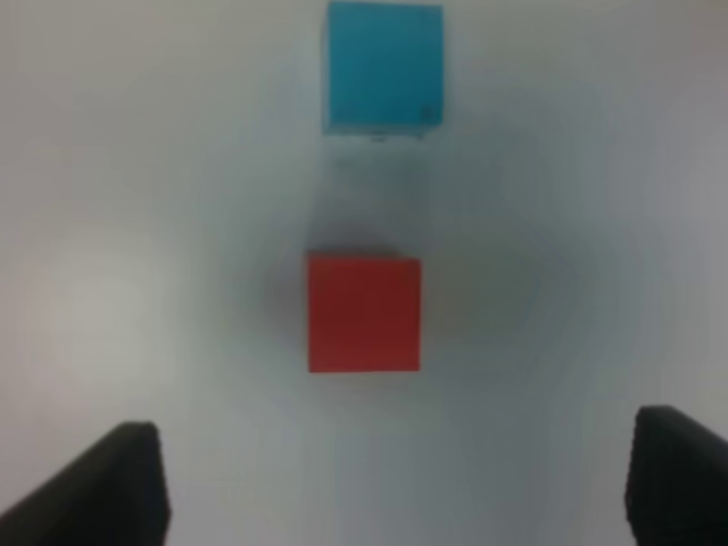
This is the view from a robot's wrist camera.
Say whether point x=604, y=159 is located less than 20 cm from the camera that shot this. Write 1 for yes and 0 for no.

0

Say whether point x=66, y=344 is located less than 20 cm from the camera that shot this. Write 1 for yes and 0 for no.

0

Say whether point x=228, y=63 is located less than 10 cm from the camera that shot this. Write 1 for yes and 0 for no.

0

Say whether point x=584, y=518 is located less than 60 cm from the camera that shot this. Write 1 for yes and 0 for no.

1

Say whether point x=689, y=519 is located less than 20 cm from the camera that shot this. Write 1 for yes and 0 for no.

1

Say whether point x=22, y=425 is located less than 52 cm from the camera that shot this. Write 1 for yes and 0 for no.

1

